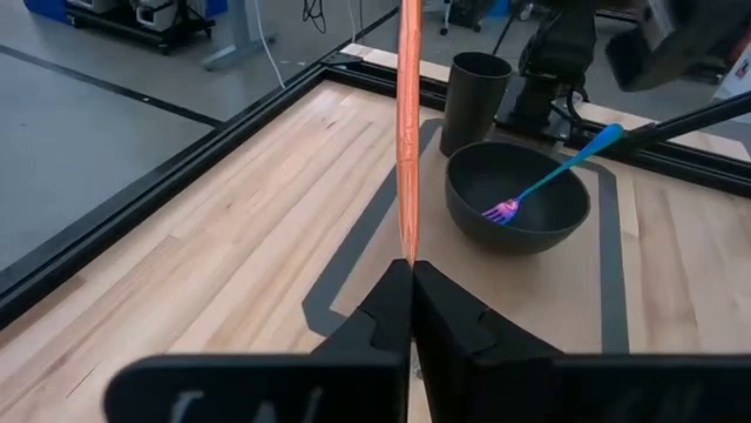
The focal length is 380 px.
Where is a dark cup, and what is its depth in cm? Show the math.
Location: (480, 103)
Opposite edges: (446, 101), (498, 109)
Size in pixels = √((498 - 446)² + (109 - 101)²) = 53 px
Real size ≈ 6.7 cm
Distance from the camera = focal length × real size / size in pixels = 380 × 6.7 / 53 = 48.0 cm
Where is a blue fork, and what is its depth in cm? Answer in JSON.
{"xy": [552, 176], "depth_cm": 42.3}
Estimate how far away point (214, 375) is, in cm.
3.4
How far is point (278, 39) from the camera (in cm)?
301.1
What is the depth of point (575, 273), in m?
0.414
